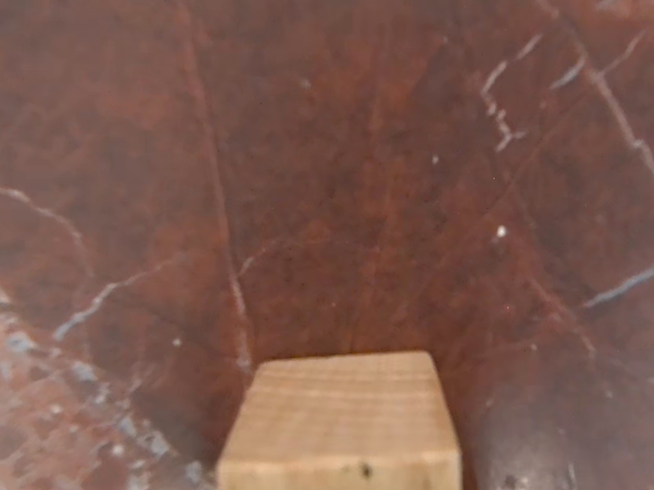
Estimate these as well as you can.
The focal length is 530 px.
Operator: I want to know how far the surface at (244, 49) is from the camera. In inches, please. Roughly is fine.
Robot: 3 in
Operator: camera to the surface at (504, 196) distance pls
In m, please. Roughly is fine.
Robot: 0.08 m
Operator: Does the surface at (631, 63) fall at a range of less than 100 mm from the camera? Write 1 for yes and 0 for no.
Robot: 1
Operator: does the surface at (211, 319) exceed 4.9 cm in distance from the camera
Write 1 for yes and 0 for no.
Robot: 1
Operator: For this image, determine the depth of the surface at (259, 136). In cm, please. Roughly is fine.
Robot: 9 cm
